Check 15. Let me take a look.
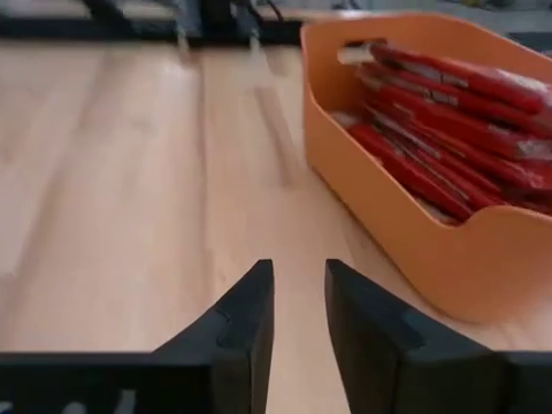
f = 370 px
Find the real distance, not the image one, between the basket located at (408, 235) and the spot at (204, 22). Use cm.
Best guess: 47.2 centimeters.
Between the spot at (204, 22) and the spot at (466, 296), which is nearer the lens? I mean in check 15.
The spot at (466, 296), by the look of it.
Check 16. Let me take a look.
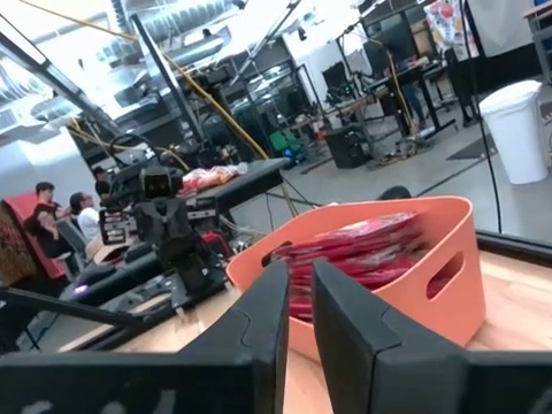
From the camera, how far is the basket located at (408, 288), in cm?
29.3 centimeters from the camera.
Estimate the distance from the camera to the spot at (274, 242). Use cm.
The camera is 53.4 centimeters from the spot at (274, 242).
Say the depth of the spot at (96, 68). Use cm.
I'd estimate 438.5 centimeters.
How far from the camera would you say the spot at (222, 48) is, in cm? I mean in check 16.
Depth: 486.8 centimeters.
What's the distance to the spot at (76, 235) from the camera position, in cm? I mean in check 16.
315.8 centimeters.
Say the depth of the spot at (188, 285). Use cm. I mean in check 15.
I'd say 26.4 centimeters.
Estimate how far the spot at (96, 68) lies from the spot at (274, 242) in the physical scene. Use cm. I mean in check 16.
Around 471.9 centimeters, point to point.
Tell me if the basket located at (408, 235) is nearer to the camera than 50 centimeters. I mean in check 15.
yes
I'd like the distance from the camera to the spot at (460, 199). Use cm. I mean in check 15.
About 27.7 centimeters.
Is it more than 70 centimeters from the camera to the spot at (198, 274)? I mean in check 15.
no
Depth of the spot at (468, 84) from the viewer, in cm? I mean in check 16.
The depth is 451.2 centimeters.
